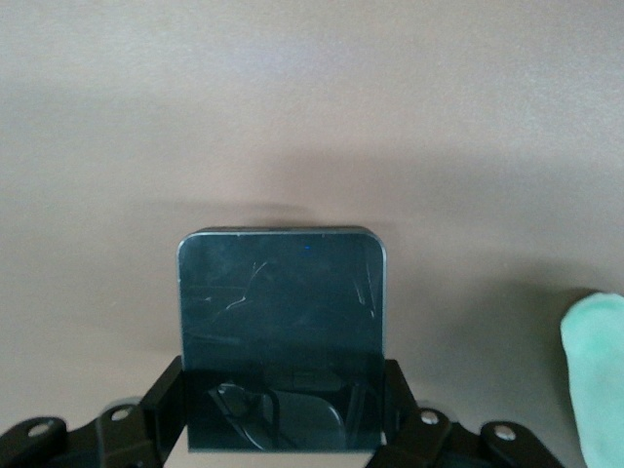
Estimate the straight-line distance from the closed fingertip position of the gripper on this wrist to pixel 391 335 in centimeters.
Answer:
6.3

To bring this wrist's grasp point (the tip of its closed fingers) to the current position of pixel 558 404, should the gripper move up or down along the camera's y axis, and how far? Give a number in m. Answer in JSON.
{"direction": "down", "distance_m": 0.034}

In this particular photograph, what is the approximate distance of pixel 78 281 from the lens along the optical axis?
196 mm

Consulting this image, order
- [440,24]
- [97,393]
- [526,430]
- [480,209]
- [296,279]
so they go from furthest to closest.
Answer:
[97,393] > [480,209] > [440,24] > [296,279] > [526,430]

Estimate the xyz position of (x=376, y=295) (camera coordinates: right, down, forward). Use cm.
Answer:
(2.2, 2.1, 13.1)

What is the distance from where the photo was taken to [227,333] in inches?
5.21

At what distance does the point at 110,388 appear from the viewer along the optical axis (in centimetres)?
21.6

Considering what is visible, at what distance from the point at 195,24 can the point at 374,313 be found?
0.14 metres

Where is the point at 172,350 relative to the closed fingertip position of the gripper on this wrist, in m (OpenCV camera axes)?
(-0.068, 0.004, 0.043)

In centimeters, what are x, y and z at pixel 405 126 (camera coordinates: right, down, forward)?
(4.1, -4.9, 16.8)

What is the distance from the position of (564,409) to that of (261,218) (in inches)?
7.73

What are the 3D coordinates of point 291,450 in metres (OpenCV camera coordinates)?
(-0.009, 0.079, 0.137)

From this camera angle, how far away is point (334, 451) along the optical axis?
0.14 meters

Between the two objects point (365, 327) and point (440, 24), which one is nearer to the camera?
point (365, 327)

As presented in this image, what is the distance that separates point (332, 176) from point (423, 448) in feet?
0.38

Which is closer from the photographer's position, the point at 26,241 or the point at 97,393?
the point at 26,241

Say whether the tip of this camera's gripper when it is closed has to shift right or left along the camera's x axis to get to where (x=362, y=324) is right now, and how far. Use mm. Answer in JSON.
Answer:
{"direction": "right", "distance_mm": 27}

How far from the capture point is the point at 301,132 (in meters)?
0.17

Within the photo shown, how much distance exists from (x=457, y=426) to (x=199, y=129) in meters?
0.15

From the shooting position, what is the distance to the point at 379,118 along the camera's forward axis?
16.8 cm

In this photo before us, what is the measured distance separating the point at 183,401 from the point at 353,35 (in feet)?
0.53

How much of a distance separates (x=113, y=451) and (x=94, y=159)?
5.32 inches

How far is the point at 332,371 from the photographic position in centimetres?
13.3

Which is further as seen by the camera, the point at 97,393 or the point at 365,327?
the point at 97,393

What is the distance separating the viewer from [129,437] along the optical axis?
10.1 cm

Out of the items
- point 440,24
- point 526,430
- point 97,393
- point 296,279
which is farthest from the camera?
point 97,393

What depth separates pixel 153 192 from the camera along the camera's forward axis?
0.594ft
